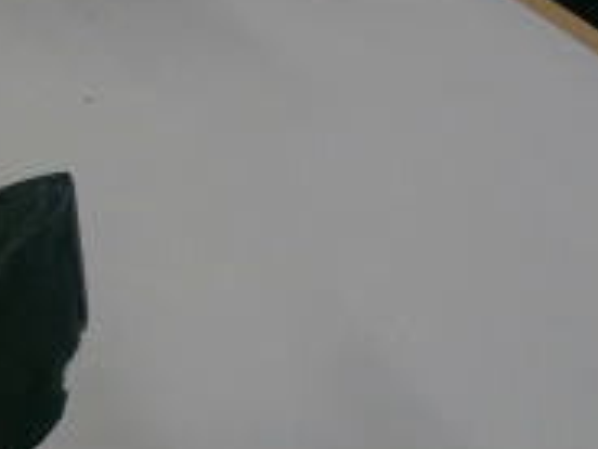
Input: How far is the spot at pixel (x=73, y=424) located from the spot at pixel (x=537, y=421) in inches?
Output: Approximately 5.4 inches.
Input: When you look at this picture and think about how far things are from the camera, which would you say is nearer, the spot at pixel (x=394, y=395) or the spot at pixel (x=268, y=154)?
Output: The spot at pixel (x=394, y=395).
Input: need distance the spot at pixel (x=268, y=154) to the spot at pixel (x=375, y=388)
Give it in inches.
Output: Approximately 4.1 inches.
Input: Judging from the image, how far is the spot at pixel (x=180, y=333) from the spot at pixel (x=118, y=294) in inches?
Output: Approximately 0.9 inches.
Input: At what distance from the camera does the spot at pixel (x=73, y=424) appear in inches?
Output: Approximately 7.2 inches.
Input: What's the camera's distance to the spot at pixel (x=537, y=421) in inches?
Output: Approximately 8.8 inches.
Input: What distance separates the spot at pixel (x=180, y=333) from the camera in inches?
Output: Approximately 8.2 inches.
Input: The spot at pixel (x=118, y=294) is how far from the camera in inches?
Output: Approximately 8.4 inches.
